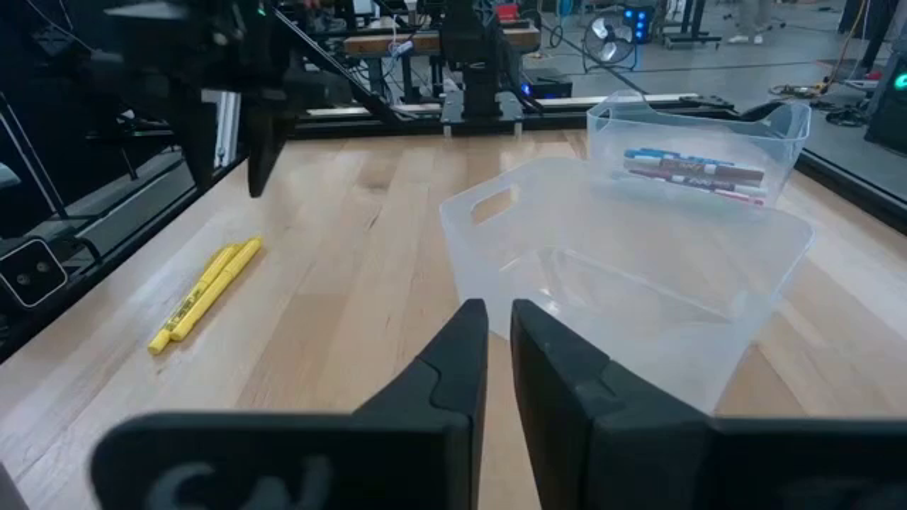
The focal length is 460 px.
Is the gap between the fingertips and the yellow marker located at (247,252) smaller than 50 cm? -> Yes.
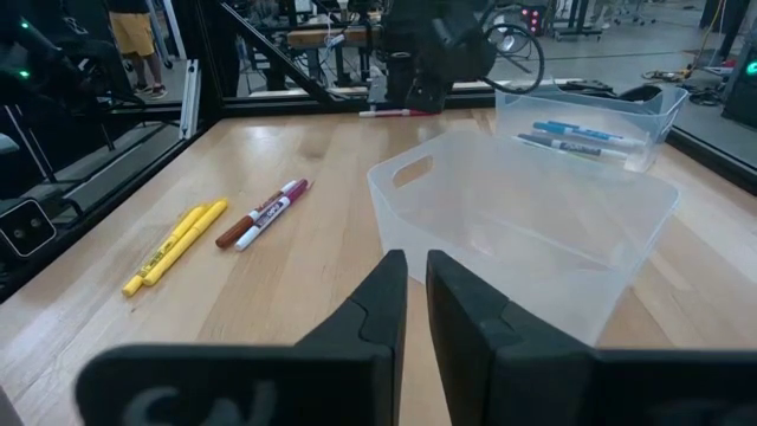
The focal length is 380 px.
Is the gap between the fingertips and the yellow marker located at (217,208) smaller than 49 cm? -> Yes.
